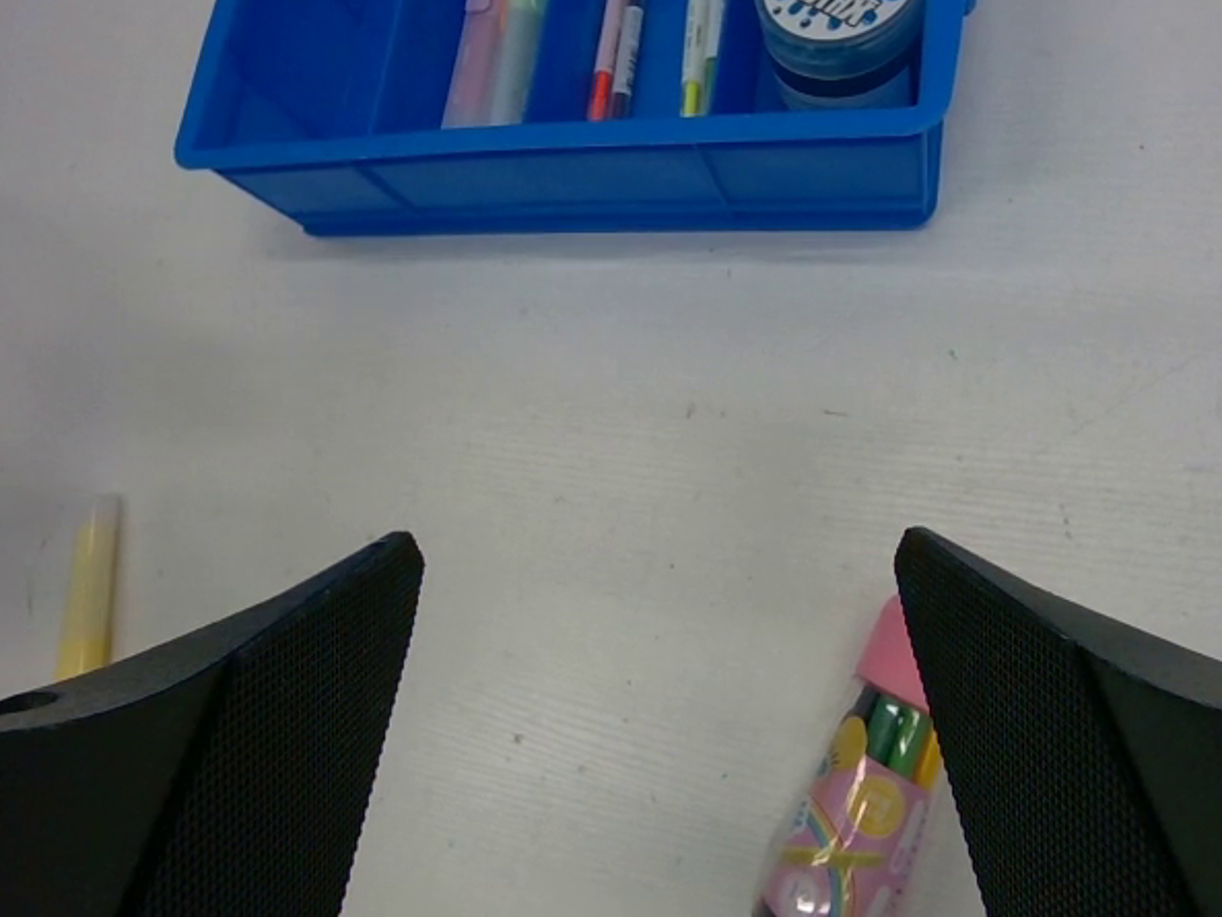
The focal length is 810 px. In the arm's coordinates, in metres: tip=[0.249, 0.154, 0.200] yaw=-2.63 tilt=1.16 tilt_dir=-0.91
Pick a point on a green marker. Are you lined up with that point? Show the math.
Green marker: at (911, 736)
Spot straight below the gripper: (822, 593)
Gap right in the picture ≈ 0.033 m
Gap up in the picture ≈ -0.049 m
Picture right, in the arm's axes = (cos(yaw), sin(yaw)) = (cos(-2.63), sin(-2.63)) = (-0.872, -0.490)
Picture up, in the arm's axes = (-sin(yaw), cos(yaw)) = (0.490, -0.872)
Move = gap right · picture right + gap up · picture up = 0.033 · (-0.872, -0.490) + (-0.049) · (0.490, -0.872) = (-0.053, 0.027) m
New position = tip + move = (0.249, 0.154) + (-0.053, 0.027) = (0.196, 0.181) m
Length of the move = √((-0.053)² + 0.027²) = 0.059 m
Lined up (within 0.02 m)? 0.059 ≥ 0.02, so no
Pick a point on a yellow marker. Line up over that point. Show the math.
Yellow marker: at (83, 648)
Spot straight below the gripper: (822, 593)
Gap right in the picture ≈ -0.380 m
Gap up in the picture ≈ -0.022 m
Picture right, in the arm's axes = (cos(yaw), sin(yaw)) = (cos(-2.63), sin(-2.63)) = (-0.872, -0.490)
Picture up, in the arm's axes = (-sin(yaw), cos(yaw)) = (0.490, -0.872)
Move = gap right · picture right + gap up · picture up = -0.380 · (-0.872, -0.490) + (-0.022) · (0.490, -0.872) = (0.321, 0.205) m
New position = tip + move = (0.249, 0.154) + (0.321, 0.205) = (0.570, 0.359) m
Length of the move = √(0.321² + 0.205²) = 0.381 m
Already lined up (within 0.02 m)? 0.381 ≥ 0.02, so no
